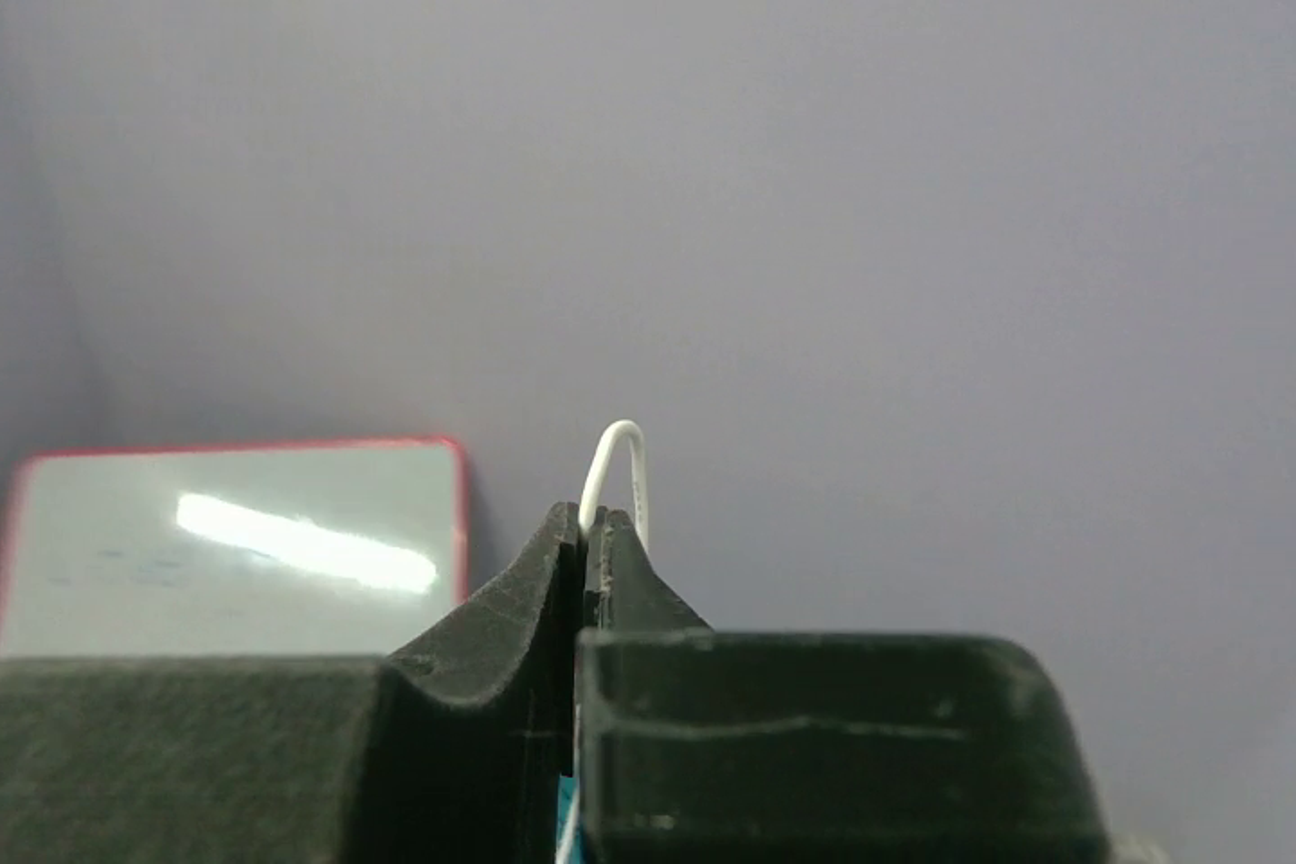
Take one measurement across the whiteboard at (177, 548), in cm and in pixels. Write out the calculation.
Real span ≈ 42.3 cm
Edge pixels: (3, 550), (466, 546)
Apparent span = sqrt((466 - 3)^2 + (550 - 546)^2) = 463 px
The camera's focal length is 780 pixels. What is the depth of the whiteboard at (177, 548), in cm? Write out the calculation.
Depth = focal length * real span / apparent span = 780 * 42.3 / 463 = 71.3 cm
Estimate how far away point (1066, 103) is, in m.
0.510
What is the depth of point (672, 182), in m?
0.600
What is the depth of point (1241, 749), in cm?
65.6
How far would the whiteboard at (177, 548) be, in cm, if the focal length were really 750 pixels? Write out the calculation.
Depth = focal length * real span / apparent span = 750 * 42.3 / 463 = 68.5 cm
